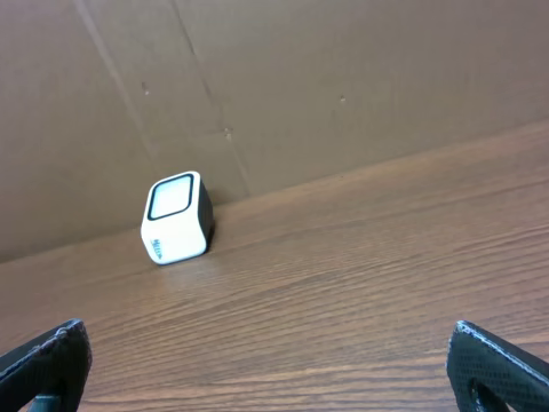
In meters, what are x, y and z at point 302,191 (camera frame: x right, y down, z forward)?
(0.045, -0.023, 0.605)

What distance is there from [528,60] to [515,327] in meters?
0.414

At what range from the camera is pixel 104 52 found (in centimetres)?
57.4

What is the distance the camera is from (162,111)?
0.610 meters

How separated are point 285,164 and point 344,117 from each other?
12.4cm

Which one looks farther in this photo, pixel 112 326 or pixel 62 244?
pixel 62 244

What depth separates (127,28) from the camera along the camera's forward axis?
0.553 meters

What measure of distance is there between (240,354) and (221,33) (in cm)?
44.2

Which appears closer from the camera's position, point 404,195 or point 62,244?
point 404,195

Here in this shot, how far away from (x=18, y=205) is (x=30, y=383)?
826 millimetres

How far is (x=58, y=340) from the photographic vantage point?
0.268ft

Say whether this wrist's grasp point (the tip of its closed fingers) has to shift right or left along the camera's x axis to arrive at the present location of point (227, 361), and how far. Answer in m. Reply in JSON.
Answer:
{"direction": "left", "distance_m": 0.042}

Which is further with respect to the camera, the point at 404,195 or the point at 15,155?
the point at 15,155

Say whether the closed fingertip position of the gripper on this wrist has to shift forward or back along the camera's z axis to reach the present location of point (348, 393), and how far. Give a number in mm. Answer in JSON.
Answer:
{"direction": "forward", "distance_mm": 181}

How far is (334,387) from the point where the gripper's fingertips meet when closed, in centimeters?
22.0

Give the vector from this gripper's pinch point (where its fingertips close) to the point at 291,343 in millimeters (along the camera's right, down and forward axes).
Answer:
(17, 89, 239)

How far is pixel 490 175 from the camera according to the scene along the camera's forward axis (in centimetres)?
46.5

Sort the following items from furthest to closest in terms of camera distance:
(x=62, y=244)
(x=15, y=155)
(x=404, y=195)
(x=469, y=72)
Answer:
(x=62, y=244) → (x=15, y=155) → (x=469, y=72) → (x=404, y=195)

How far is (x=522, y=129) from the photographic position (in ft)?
1.778

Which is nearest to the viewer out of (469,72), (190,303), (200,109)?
(190,303)

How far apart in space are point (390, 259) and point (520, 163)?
0.756ft

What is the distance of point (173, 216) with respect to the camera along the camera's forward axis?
52.0cm

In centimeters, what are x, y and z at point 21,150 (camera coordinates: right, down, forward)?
(-47.6, -10.4, 68.1)

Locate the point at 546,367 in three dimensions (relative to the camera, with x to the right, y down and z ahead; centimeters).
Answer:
(4.9, 3.0, 6.8)

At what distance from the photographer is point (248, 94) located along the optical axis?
582 millimetres

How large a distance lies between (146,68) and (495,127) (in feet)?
1.783

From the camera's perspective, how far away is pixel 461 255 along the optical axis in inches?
14.23
